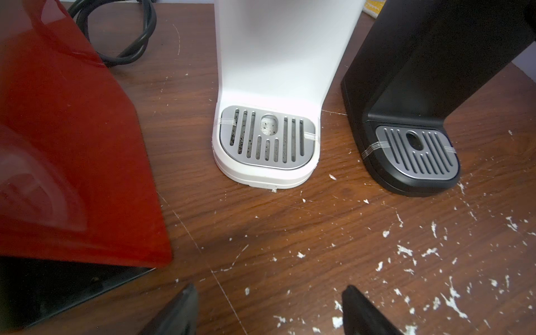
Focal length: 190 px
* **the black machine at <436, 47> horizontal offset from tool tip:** 6 in to the right
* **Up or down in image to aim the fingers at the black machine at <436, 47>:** up
